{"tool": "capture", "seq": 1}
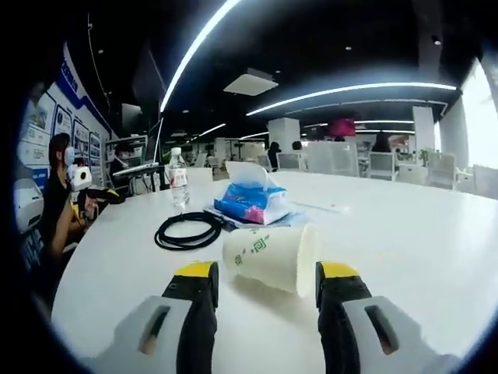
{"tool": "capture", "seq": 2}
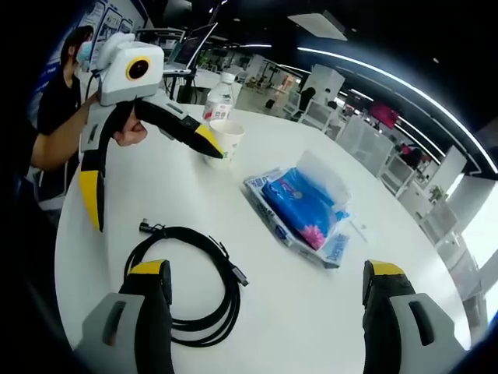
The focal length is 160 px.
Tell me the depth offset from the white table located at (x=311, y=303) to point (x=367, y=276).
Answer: -0.3 ft
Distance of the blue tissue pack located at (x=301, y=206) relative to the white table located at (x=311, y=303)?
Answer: 0.5 ft
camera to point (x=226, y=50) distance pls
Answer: 12.8 ft
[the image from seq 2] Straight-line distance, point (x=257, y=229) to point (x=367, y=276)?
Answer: 0.6 ft
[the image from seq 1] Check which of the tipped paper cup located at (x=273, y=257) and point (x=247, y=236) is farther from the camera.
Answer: Point (x=247, y=236)
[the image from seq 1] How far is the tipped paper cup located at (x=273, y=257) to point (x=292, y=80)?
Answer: 13.1 ft
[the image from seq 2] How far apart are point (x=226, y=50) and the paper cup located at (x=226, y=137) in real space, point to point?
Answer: 19.3 ft
